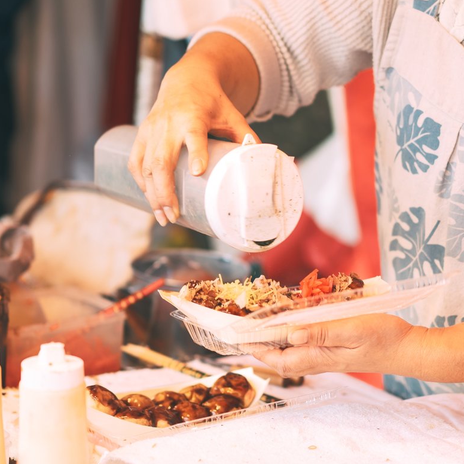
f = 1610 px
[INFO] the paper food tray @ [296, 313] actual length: 0.21 metres
